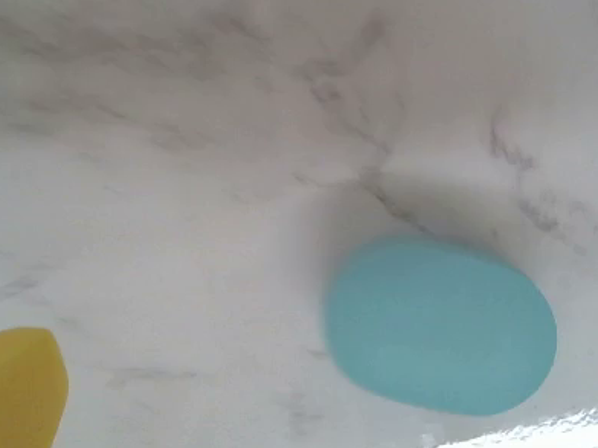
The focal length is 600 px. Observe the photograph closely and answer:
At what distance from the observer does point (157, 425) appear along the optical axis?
0.604 ft

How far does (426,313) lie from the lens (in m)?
0.15

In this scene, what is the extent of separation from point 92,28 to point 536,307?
0.14 m

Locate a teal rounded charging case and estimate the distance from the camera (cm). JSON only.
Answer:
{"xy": [438, 325], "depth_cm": 14.6}

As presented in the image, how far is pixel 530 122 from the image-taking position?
159 mm

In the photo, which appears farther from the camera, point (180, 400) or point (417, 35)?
point (180, 400)

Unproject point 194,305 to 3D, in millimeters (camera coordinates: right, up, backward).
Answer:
(-30, -23, -177)

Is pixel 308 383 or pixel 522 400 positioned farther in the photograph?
pixel 308 383

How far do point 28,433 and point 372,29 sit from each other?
0.12m

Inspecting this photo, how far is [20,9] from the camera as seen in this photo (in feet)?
0.55

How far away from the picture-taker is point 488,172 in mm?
162

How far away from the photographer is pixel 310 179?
6.61 inches

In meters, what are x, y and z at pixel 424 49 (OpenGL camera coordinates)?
(0.035, 0.048, -0.159)

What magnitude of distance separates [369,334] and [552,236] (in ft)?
0.20

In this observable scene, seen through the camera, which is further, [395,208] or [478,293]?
[395,208]

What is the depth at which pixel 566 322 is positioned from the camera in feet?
0.55

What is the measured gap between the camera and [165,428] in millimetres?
184

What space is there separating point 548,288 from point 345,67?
85 mm
